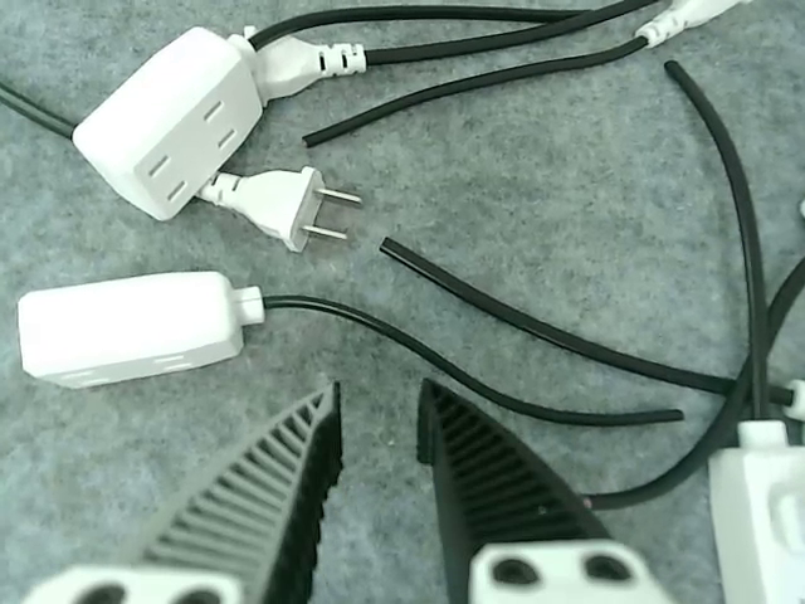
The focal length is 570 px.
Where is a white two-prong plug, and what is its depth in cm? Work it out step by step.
Position in the image: (281, 200)
Endpoints: (263, 231), (297, 172)
Size in pixels = sqrt((297 - 263)^2 + (231 - 172)^2) = 68 px
True size ≈ 2.1 cm
Distance = focal length * true size / size in pixels = 570 * 2.1 / 68 = 17.6 cm
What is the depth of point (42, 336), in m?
0.139
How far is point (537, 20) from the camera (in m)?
0.212
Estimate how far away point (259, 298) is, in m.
0.158
